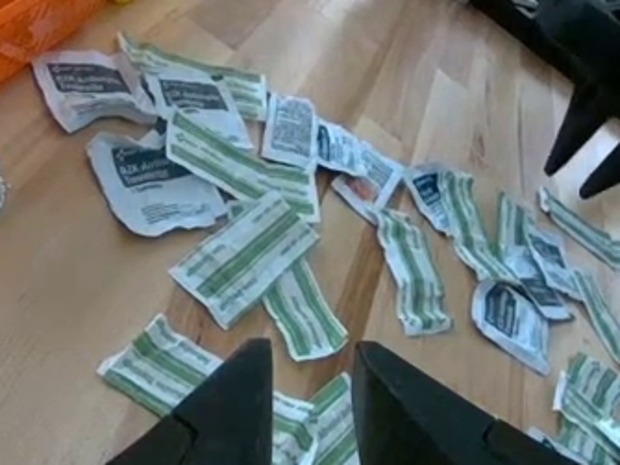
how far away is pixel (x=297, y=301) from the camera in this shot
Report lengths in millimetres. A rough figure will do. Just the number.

272

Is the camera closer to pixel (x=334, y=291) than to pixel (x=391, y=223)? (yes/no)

Yes.

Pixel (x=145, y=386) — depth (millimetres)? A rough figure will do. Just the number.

206

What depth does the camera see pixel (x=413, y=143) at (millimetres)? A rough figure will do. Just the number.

424

